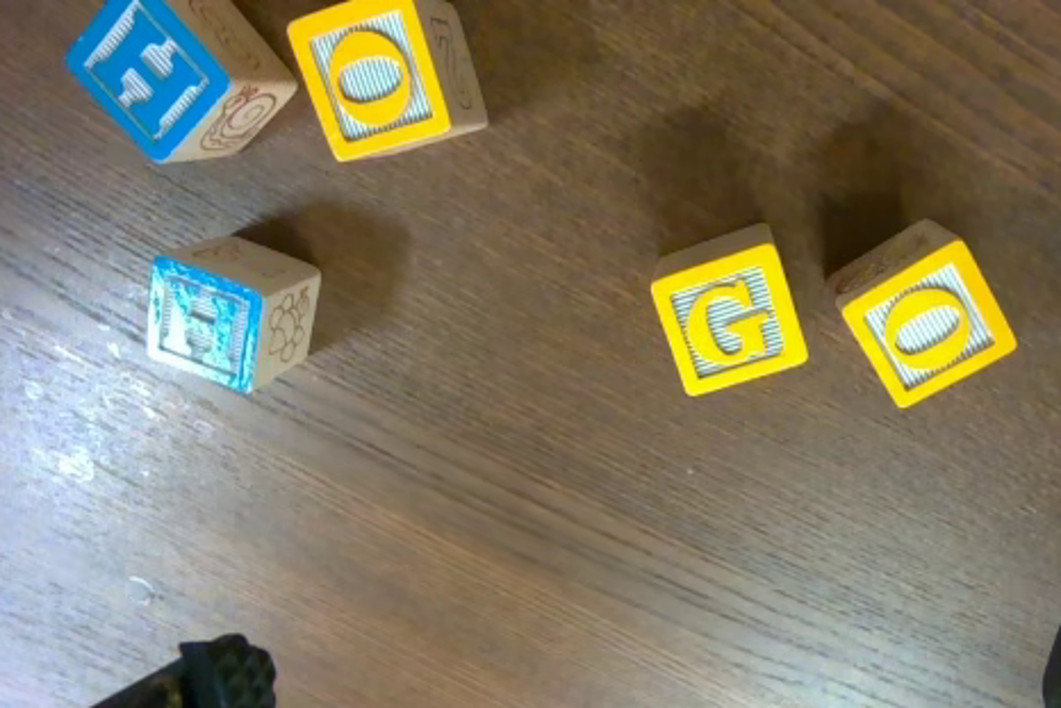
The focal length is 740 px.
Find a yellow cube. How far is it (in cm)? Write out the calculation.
Location: (916, 299)
Endpoints: (884, 244), (958, 379)
Size in the image = sqrt((958 - 884)^2 + (379 - 244)^2) = 154 px
Real size: about 3.8 cm
Distance = focal length * real size / size in the image = 740 * 3.8 / 154 = 18.3 cm
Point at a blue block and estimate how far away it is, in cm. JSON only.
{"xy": [142, 64], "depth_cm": 16.7}
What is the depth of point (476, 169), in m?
0.20
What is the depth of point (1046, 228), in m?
0.19
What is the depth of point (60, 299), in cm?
22.7
